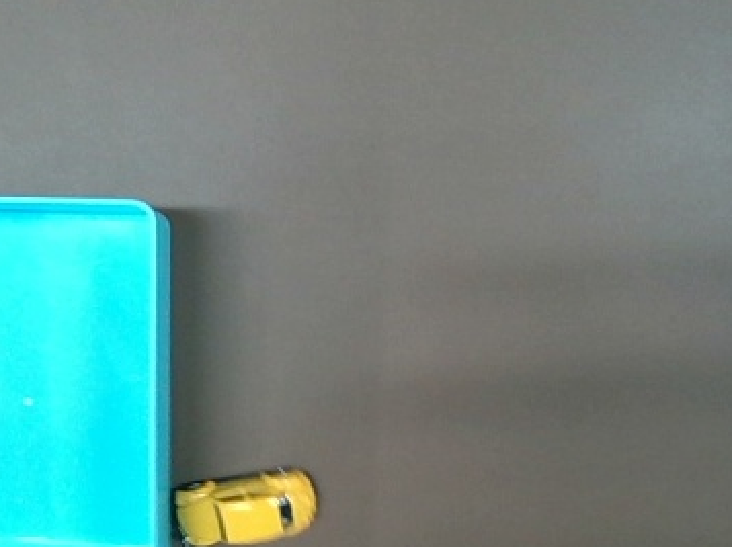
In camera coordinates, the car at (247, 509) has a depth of 57 centimeters.
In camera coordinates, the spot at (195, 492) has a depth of 59 centimeters.
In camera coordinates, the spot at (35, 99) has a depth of 57 centimeters.
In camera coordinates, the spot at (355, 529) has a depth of 62 centimeters.
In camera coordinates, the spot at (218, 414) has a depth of 60 centimeters.
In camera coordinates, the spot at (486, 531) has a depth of 62 centimeters.
